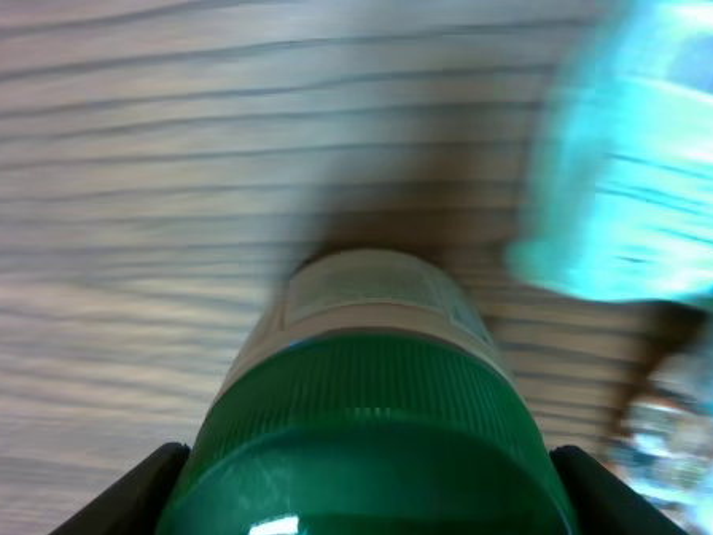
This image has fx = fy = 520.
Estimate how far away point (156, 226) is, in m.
0.146
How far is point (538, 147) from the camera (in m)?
0.132
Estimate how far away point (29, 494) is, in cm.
19.0
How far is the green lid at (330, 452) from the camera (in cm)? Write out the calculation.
Real span: about 5.2 cm
Edges: (191, 453), (544, 451)
Apparent span = sqrt((544 - 191)^2 + (453 - 451)^2) = 353 px
Distance from the camera = focal length * real span / apparent span = 520 * 5.2 / 353 = 7.7 cm
